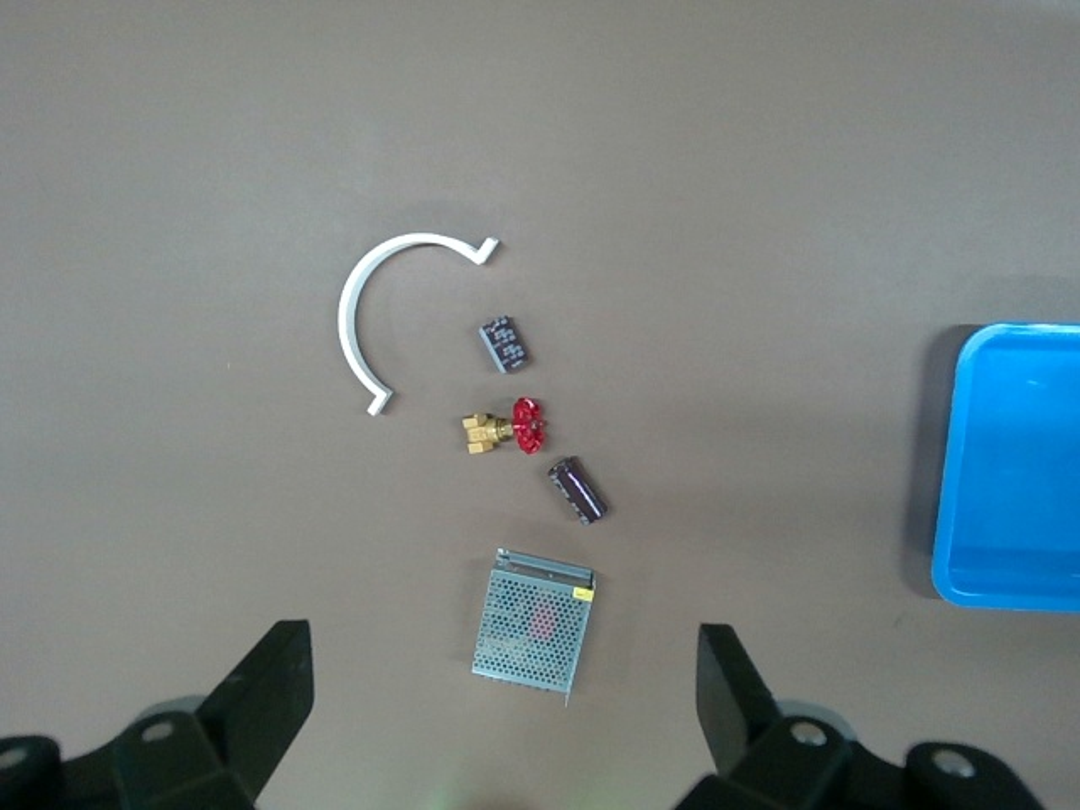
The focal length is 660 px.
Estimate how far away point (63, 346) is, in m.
0.643
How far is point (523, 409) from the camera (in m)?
0.588
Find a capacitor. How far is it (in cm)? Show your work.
Pixel: (579, 491)
Endpoints: (560, 462), (596, 520)
Size in pixels = √((596 - 560)² + (520 - 462)²) = 68 px
Actual size ≈ 6.5 cm
Distance from the camera = focal length · actual size / size in pixels = 660 · 6.5 / 68 = 63.1 cm
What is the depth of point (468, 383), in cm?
62.9
